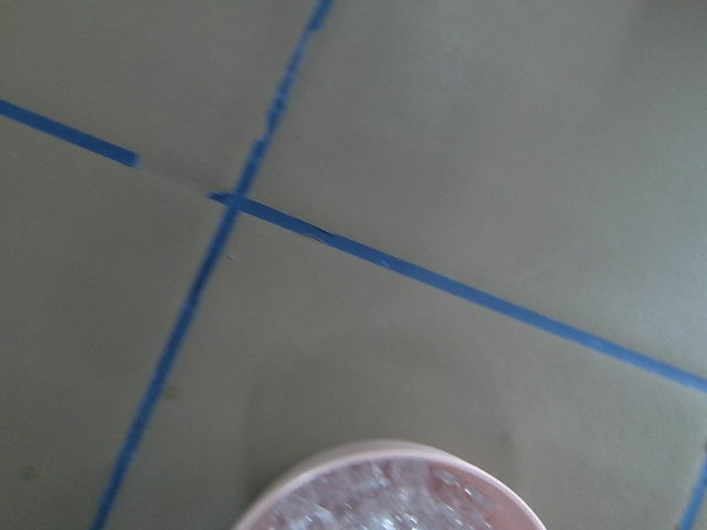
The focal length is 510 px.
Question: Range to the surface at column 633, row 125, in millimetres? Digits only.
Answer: 379

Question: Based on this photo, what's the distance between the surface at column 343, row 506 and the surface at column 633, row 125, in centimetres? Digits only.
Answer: 33.7

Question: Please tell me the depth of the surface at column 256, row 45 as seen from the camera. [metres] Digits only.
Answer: 0.355

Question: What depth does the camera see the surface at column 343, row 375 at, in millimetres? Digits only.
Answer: 360

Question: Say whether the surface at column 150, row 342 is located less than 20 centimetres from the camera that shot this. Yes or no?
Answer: no

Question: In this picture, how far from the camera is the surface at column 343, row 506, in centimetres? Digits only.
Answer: 31.2

